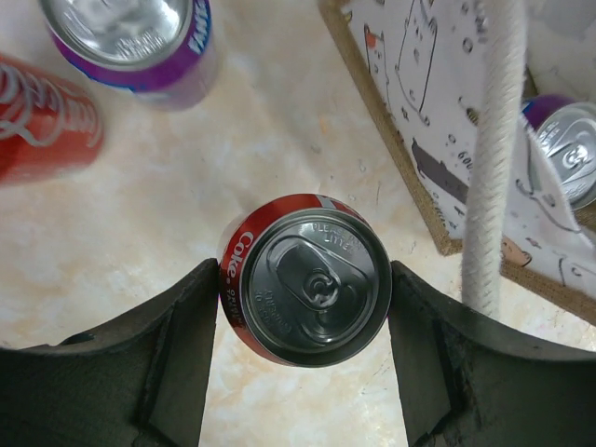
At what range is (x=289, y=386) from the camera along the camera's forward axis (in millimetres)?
308

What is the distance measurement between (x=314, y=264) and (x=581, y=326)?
0.366 m

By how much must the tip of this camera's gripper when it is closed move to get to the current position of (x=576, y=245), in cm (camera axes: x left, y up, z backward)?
(-11.6, 1.0, -0.4)

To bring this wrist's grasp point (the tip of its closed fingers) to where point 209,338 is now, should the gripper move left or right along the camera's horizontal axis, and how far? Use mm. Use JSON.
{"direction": "left", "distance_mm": 33}

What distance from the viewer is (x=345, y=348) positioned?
0.126 meters

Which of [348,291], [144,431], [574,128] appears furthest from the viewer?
[574,128]

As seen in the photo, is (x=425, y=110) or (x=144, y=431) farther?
(x=425, y=110)

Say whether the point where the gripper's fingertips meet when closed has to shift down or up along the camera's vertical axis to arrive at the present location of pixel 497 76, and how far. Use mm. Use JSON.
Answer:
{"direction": "up", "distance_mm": 58}

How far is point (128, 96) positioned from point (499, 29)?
8.86 inches

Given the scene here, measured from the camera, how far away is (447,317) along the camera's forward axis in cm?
8.8

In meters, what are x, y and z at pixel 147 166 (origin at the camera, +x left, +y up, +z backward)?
(0.108, 0.040, -0.253)

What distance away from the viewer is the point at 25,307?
0.843 ft

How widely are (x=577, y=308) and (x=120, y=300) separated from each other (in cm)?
29.2

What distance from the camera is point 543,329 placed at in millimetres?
345

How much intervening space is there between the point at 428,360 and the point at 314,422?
0.270 metres

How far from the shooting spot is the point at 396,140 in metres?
0.276

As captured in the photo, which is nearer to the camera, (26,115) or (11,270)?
(26,115)

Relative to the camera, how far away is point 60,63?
0.758 feet

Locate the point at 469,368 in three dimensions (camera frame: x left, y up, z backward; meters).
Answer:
(-0.032, -0.027, -0.068)

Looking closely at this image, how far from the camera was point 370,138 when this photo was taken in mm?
278

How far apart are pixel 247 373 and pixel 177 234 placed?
0.129 meters

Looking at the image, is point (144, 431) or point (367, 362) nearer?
point (144, 431)

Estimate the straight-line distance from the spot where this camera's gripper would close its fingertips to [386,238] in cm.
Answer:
16.3

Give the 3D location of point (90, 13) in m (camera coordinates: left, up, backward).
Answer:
(0.078, 0.077, -0.132)

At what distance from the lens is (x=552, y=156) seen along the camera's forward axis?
0.180 metres

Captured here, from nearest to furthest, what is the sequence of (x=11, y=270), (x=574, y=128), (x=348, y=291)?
(x=348, y=291)
(x=574, y=128)
(x=11, y=270)

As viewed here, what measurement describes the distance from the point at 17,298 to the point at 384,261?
0.873 ft
